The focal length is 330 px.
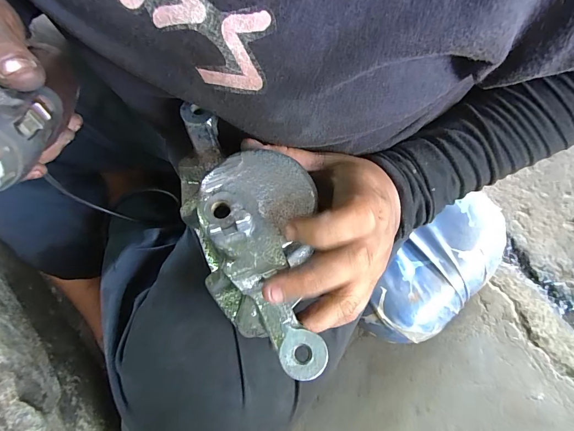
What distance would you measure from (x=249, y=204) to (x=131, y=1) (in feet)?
0.347

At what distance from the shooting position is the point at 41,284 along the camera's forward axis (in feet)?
1.629

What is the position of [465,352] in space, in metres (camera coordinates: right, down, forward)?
(0.249, 0.190, 0.463)

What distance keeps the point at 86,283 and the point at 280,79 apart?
15.50 inches

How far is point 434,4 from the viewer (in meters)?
0.116

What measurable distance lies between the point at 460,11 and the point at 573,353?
549 mm

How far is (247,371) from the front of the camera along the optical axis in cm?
24.7

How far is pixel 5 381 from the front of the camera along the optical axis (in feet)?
0.965

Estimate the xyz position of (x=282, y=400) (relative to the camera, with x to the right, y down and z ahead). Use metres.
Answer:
(-0.004, 0.142, 0.254)

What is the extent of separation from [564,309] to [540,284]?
4.6 cm

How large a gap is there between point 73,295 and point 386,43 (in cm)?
45.1

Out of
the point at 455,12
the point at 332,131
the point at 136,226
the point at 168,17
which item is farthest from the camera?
the point at 136,226

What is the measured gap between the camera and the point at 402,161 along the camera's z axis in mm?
234

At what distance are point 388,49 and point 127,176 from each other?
0.435 metres

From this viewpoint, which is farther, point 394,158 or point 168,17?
point 394,158

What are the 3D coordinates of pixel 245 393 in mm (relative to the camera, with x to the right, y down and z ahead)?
(-30, 129, 243)

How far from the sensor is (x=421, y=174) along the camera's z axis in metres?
0.232

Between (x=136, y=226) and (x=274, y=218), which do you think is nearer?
(x=274, y=218)

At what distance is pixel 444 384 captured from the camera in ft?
1.480

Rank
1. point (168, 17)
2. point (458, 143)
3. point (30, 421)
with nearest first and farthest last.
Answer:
point (168, 17) < point (458, 143) < point (30, 421)

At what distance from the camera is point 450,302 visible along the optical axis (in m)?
0.438

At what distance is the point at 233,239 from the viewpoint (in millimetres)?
167

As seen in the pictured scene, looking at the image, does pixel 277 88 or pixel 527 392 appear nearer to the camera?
pixel 277 88
